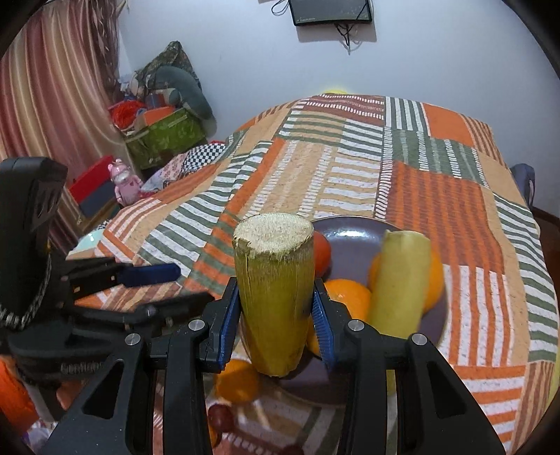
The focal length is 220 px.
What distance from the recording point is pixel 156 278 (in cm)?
16.0

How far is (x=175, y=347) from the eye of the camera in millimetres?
62

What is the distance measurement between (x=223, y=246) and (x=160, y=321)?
0.160 metres

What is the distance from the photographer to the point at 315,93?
1.026 metres

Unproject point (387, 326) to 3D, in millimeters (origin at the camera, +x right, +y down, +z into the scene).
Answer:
(64, 53, 102)

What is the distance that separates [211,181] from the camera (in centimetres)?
41.0

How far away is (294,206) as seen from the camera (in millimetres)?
291

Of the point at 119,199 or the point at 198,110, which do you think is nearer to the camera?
the point at 119,199

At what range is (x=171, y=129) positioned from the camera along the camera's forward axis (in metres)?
1.191

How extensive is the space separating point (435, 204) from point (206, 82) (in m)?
1.525

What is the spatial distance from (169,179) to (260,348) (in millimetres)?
919

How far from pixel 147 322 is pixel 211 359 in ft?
0.183

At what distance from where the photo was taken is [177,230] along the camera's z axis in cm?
30.2

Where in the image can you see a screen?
[329,11]

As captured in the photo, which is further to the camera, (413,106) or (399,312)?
(413,106)

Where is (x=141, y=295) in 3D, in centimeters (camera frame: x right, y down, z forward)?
(-17.0, 8.2, 23.1)

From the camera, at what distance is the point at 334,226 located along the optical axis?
23.3 centimetres

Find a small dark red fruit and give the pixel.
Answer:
(220,416)

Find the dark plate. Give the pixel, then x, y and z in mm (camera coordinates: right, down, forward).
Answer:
[346,230], at (79, -1, 227)

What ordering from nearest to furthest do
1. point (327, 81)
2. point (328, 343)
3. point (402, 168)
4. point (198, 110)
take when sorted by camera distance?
point (328, 343) → point (402, 168) → point (327, 81) → point (198, 110)
